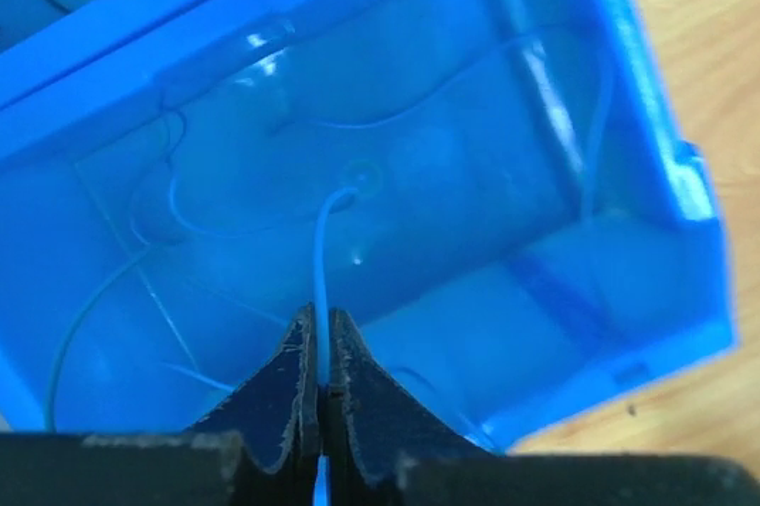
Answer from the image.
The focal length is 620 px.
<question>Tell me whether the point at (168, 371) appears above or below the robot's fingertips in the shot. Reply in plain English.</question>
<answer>In the shot, the point at (168, 371) is below the robot's fingertips.</answer>
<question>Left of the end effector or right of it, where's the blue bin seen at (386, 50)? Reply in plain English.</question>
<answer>I'm going with right.</answer>
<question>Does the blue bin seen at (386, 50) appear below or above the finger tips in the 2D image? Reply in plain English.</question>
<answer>In the 2D image, the blue bin seen at (386, 50) is above the finger tips.</answer>
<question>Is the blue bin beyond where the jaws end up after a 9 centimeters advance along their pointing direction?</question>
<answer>Yes</answer>
